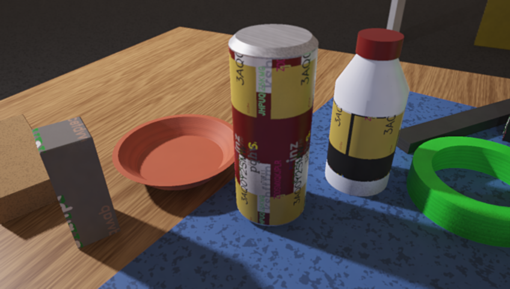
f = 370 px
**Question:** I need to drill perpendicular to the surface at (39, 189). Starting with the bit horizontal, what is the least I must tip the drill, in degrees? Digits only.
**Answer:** 0

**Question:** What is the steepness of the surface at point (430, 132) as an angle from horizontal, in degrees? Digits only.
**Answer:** 0

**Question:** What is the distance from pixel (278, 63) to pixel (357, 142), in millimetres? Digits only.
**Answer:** 105

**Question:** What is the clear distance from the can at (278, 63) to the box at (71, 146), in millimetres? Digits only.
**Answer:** 87

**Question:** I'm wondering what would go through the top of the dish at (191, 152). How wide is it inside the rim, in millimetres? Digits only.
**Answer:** 104

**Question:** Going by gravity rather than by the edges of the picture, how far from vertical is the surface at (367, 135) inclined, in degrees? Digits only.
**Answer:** 0

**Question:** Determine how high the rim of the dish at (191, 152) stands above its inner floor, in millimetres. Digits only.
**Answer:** 15

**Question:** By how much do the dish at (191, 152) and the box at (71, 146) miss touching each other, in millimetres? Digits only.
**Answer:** 17

